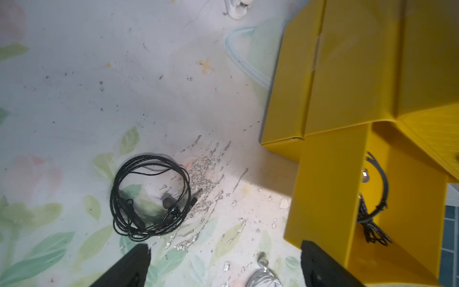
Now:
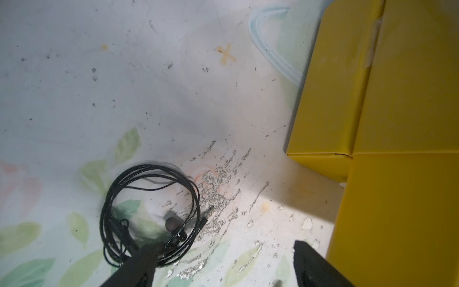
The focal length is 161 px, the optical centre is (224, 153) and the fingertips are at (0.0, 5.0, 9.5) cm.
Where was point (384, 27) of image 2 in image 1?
[321, 42]
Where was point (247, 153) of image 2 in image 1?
[228, 145]
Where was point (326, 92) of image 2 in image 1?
[286, 92]
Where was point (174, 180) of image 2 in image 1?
[168, 168]
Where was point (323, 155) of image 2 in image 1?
[285, 140]
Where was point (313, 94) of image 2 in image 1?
[278, 94]
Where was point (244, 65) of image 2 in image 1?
[221, 74]
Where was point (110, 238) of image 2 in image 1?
[118, 214]
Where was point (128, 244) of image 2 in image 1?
[134, 217]
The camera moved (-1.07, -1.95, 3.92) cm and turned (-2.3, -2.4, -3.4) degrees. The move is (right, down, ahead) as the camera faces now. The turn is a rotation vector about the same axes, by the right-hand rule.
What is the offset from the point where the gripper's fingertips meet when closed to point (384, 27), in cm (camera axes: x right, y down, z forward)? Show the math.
Match in image 1: (321, 42)
Lens distortion: small
Without the rotation = (321, 42) rotated by (2.3, 2.4, 3.4) degrees = (341, 35)
Disparity in x = 341 − 384 = -43 px
Pixels from centre = 341 − 224 = 117 px
Depth = (focal length × move right − pixels from centre × move ahead) ÷ disparity = (161 × (-1.07) − 117 × 3.92) ÷ (-43) = (-172.27 − 458.64) ÷ (-43) = -630.91 ÷ (-43) = 14.7 cm
Right of the camera ≈ 14.6 cm
Down from the camera ≈ -10.8 cm
Offset = (right, down, depth) − fingertips = (14.6, -10.8, 14.7) − (0.0, 5.0, 9.5) = (14.6, -15.8, 5.2) cm
Between the fingers? no
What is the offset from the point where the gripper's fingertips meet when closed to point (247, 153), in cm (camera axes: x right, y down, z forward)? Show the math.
Match in image 1: (228, 145)
Lens distortion: small
Without the rotation = (228, 145) rotated by (2.3, 2.4, 3.4) degrees = (235, 139)
Disparity in y = 139 − 153 = -14 px
Pixels from centre = 139 − 153 = -14 px
Depth = (focal length × move down − pixels from centre × move ahead) ÷ disparity = (161 × (-1.95) − (-14) × 3.92) ÷ (-14) = (-313.95 − (-54.88)) ÷ (-14) = -259.07 ÷ (-14) = 18.5 cm
Right of the camera = (x − centre x) × depth ÷ focal length = (247 − 224) × 18.5 ÷ 161 = 2.6 cm
Down from the camera = (y − centre y) × depth ÷ focal length = (153 − 153) × 18.5 ÷ 161 = 0.0 cm
Offset = (right, down, depth) − fingertips = (2.6, 0.0, 18.5) − (0.0, 5.0, 9.5) = (2.6, -5.0, 9.0) cm
Between the fingers? no
